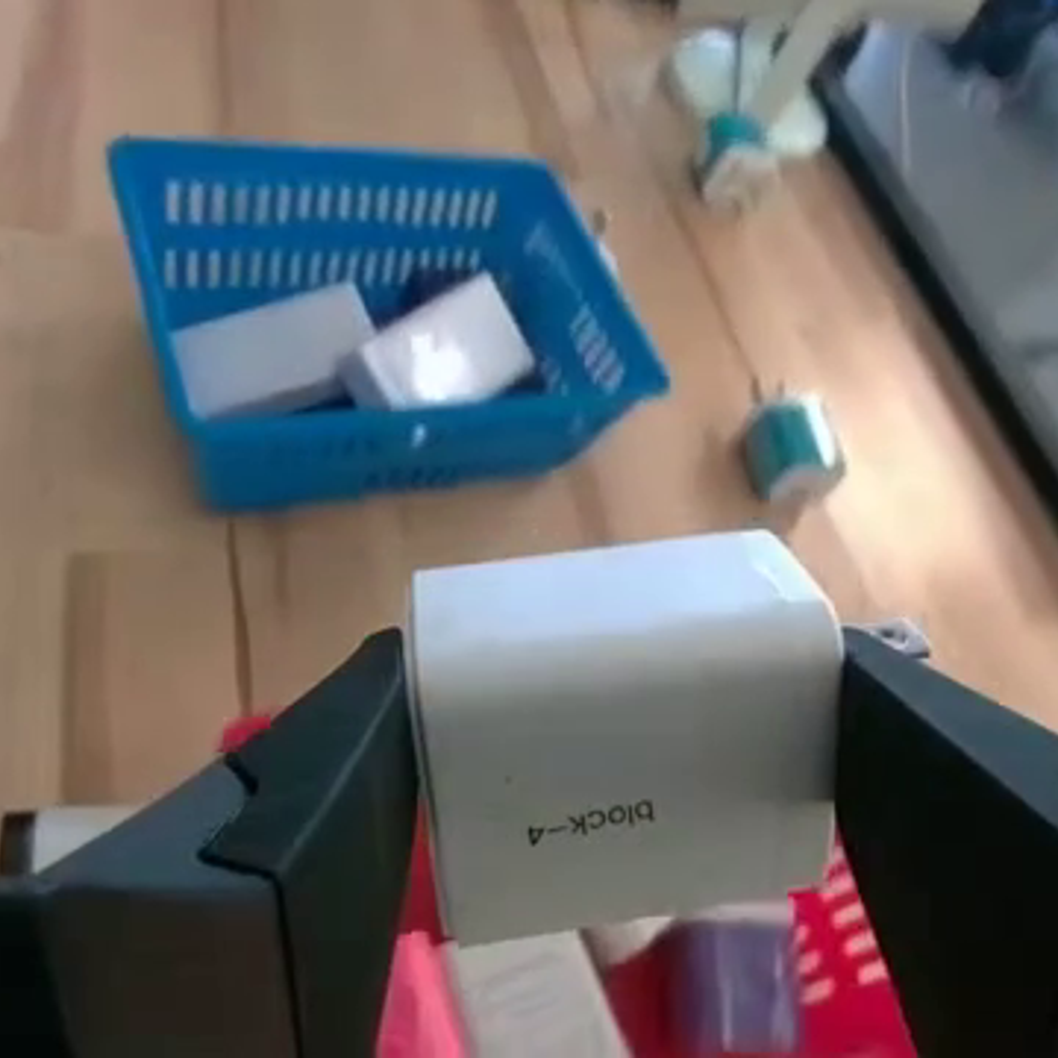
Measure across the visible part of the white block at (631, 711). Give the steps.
Actual span ≈ 4.1 cm
Endpoints: (611, 549), (658, 913)
Span in pixels = √((658 − 611)² + (913 − 549)²) = 367 px
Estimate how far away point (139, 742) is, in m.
0.244
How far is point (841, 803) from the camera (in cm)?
9.8
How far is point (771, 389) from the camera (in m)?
0.422
